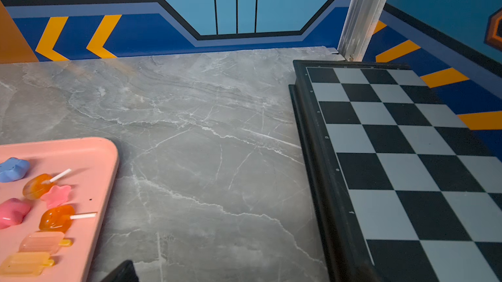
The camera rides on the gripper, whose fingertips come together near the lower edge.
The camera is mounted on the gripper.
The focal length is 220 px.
- the black-and-grey chessboard @ column 430, row 176 observed depth (millimetres): 176
- the black-and-grey chessboard @ column 430, row 176 lateral position vs fingertips (millimetres; use signs: + is left): -147
